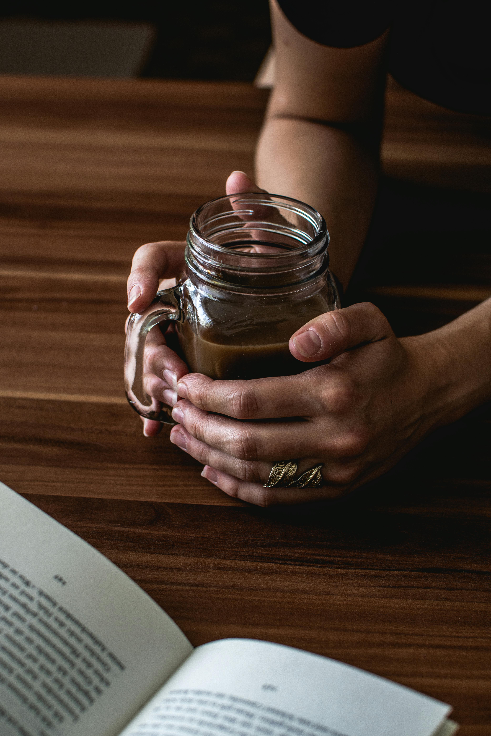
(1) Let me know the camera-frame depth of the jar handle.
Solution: I'd say 21.6 in.
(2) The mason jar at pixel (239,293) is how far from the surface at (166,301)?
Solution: 2.1 in or so.
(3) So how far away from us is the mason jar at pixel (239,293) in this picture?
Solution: Roughly 20.0 in from the viewpoint.
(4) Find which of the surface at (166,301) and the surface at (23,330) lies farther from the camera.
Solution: The surface at (23,330) sits farther back.
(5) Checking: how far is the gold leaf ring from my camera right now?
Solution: 20.8 in from the camera.
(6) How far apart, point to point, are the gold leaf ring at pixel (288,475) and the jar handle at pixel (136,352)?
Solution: ~4.6 in
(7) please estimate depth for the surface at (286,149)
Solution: About 30.7 in.
